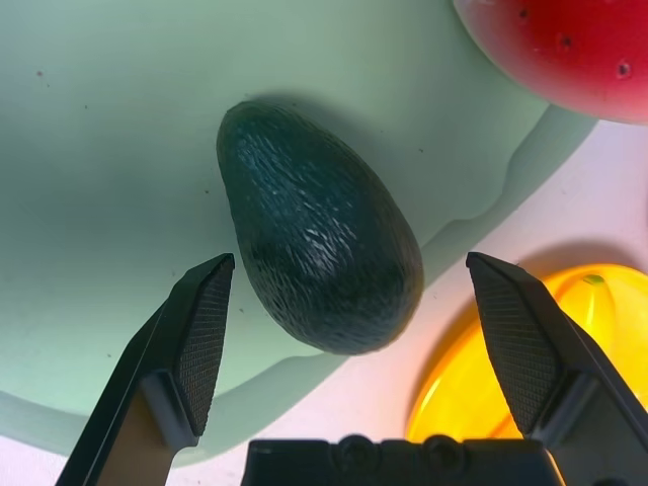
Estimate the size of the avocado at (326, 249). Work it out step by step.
Real span ≈ 9.9 cm
Edge pixels: (241, 103), (383, 346)
Span in the image = √((383 - 241)² + (346 - 103)²) = 281 px
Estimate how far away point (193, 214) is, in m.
0.155
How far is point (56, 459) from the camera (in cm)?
17.0
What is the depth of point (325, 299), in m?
0.123
